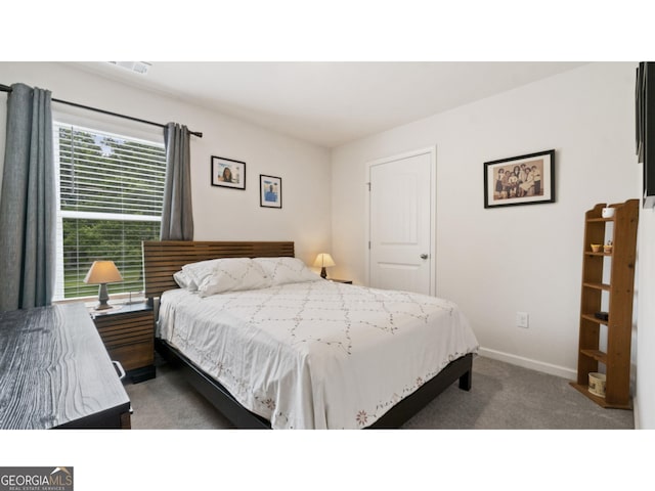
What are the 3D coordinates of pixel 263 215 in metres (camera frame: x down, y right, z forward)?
(-0.36, -0.77, 3.44)

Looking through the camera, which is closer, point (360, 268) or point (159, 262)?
point (159, 262)

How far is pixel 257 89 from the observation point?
8.36 ft

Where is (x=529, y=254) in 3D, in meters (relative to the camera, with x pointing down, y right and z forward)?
(0.08, 1.76, 2.48)

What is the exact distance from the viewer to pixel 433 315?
1.74 meters

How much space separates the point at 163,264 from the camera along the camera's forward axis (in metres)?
2.57

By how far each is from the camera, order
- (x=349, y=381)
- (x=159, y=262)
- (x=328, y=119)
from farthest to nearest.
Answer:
(x=328, y=119) → (x=159, y=262) → (x=349, y=381)

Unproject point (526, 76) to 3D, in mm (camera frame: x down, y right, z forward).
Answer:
(-1394, 1639, 2342)

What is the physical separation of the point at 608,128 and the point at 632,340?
153 cm

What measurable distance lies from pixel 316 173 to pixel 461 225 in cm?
204

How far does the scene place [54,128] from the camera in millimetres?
2184

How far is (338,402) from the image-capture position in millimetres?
1132

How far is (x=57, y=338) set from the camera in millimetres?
1115

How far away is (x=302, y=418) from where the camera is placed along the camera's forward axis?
1.09 m

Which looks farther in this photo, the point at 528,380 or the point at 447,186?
the point at 447,186

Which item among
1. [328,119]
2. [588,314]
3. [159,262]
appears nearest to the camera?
[588,314]

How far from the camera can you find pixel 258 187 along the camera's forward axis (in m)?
3.38

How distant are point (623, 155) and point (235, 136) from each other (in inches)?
133

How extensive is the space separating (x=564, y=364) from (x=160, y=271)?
3.51m

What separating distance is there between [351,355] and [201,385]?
1.11 metres

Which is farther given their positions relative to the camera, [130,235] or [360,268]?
[360,268]

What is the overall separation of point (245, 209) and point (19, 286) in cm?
189

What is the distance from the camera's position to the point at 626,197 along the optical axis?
203 cm
